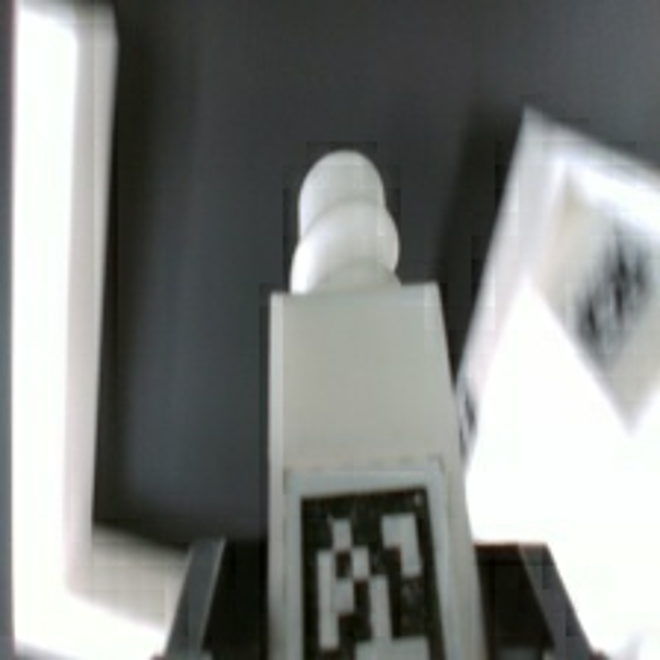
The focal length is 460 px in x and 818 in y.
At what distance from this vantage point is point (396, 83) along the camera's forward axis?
0.187m

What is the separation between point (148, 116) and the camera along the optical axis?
18.9 centimetres

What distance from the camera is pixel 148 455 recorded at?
22.1 cm

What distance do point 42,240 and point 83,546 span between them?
9.2cm

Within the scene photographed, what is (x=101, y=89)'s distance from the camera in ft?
0.578

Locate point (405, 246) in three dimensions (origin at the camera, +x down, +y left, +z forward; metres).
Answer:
(-0.019, -0.030, 0.200)

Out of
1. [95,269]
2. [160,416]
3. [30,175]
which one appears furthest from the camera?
[160,416]

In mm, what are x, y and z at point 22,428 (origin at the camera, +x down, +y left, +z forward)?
(25, 132, 196)

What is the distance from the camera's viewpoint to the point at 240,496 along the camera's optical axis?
0.226m

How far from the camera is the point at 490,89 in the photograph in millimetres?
187

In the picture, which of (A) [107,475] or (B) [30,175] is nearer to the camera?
(B) [30,175]

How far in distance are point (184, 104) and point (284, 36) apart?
0.043 meters

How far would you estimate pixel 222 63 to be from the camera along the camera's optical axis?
18.5 cm

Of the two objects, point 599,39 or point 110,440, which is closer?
point 599,39

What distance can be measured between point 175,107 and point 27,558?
13.2cm

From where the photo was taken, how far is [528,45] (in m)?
0.184

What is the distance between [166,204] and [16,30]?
6.3 centimetres

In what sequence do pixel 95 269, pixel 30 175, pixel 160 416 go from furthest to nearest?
pixel 160 416 → pixel 95 269 → pixel 30 175

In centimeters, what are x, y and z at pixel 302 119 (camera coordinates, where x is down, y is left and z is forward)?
(-4.7, 1.3, 18.9)

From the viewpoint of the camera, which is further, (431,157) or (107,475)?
(107,475)

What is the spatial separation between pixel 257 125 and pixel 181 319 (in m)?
0.060

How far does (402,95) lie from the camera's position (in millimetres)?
187
